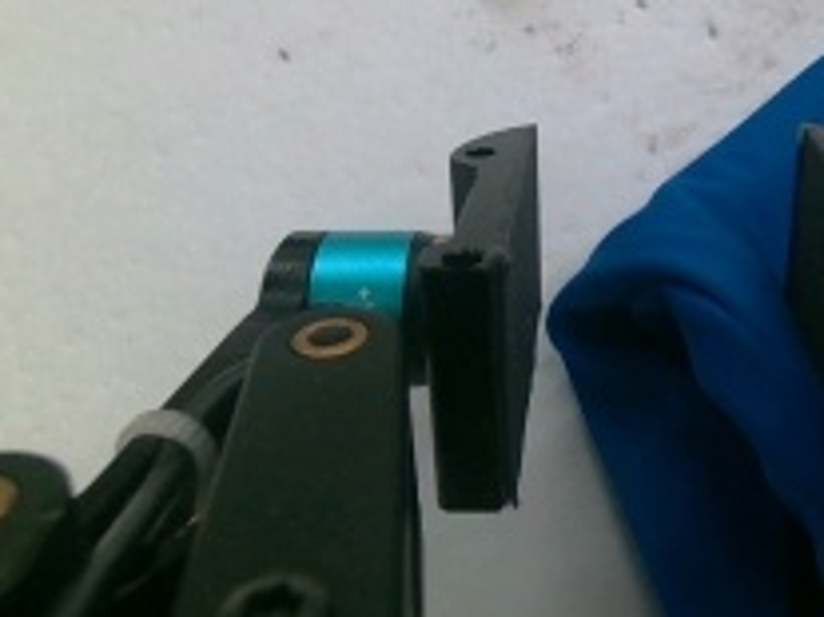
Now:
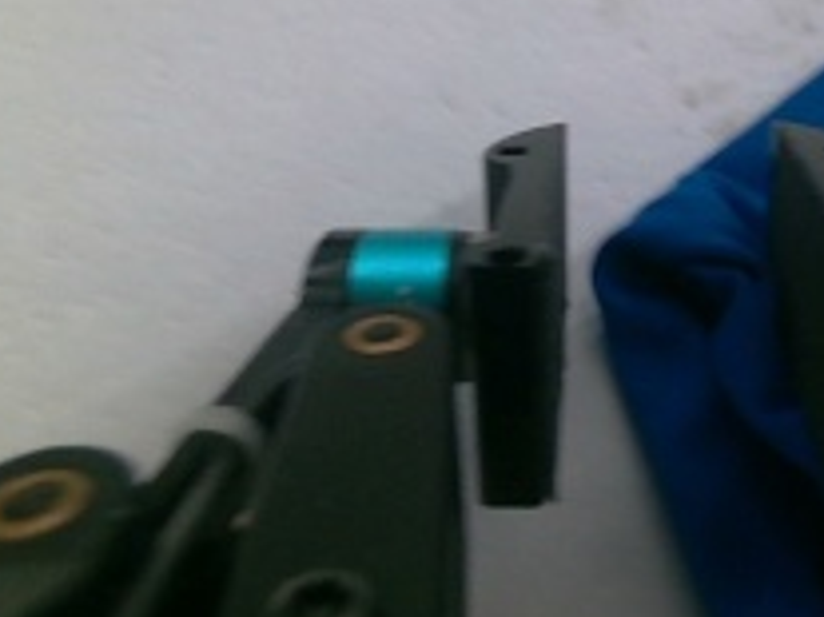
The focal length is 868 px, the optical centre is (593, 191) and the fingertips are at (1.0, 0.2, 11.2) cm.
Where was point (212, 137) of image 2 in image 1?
[207, 223]
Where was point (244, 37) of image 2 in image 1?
[237, 129]
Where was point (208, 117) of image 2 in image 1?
[205, 205]
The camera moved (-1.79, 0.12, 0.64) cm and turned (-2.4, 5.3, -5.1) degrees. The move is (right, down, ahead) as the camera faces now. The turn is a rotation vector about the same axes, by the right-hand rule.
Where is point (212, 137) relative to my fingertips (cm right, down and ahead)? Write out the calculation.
Same point in image 1: (207, 223)
Lens distortion: small
Without the rotation = (207, 223) rotated by (2.4, -5.3, 5.1) degrees = (107, 148)
Shift in x = 107 - 212 = -105 px
Pixels from centre = 107 - 593 = -486 px
Depth = (focal length · move right - pixels from centre · move ahead) / shift = (868 · (-1.79) - (-486) · 0.64) / (-105) = (-1553.72 - (-311.04)) / (-105) = -1242.68 / (-105) = 11.8 cm
Right of the camera = (x - centre x) · depth / focal length = (212 - 593) · 11.8 / 868 = -5.2 cm
Down from the camera = (y - centre y) · depth / focal length = (137 - 191) · 11.8 / 868 = -0.7 cm
From the fingertips = (right, down, depth) - fingertips = (-5.2, -0.7, 11.8) - (1.0, 0.2, 11.2) = (-6.2, -0.9, 0.6) cm
Between the fingers? no
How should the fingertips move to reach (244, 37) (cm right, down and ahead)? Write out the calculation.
Same point in image 1: (237, 129)
Lens distortion: small
Without the rotation = (237, 129) rotated by (2.4, -5.3, 5.1) degrees = (146, 52)
Shift in x = 146 - 244 = -98 px
Pixels from centre = 146 - 593 = -447 px
Depth = (focal length · move right - pixels from centre · move ahead) / shift = (868 · (-1.79) - (-447) · 0.64) / (-98) = (-1553.72 - (-286.08)) / (-98) = -1267.64 / (-98) = 12.9 cm
Right of the camera = (x - centre x) · depth / focal length = (244 - 593) · 12.9 / 868 = -5.2 cm
Down from the camera = (y - centre y) · depth / focal length = (37 - 191) · 12.9 / 868 = -2.3 cm
From the fingertips = (right, down, depth) - fingertips = (-5.2, -2.3, 12.9) - (1.0, 0.2, 11.2) = (-6.2, -2.5, 1.7) cm
Between the fingers? no
